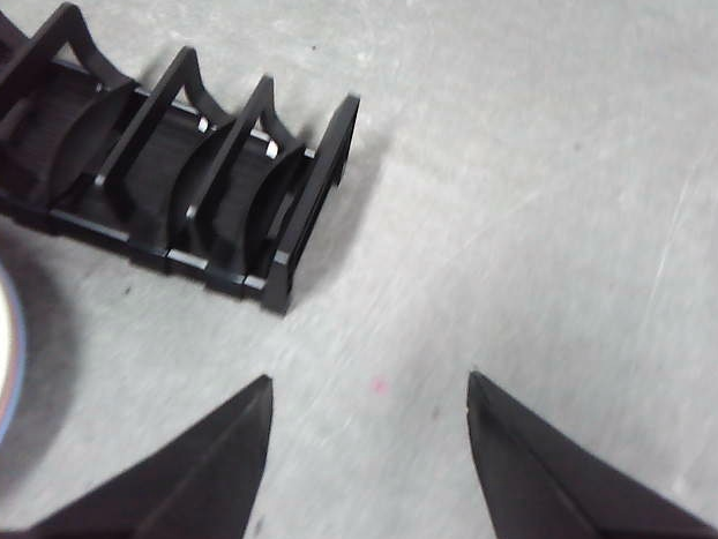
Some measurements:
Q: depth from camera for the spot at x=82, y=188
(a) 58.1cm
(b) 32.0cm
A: (b)
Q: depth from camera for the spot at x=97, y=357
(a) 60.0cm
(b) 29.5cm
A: (b)
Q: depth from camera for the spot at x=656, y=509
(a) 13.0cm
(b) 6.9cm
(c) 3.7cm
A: (b)
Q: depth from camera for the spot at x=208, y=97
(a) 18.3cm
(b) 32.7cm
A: (b)
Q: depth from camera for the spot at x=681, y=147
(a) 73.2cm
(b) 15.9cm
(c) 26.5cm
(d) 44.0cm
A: (d)
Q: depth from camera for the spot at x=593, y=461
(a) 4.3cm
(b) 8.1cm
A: (b)
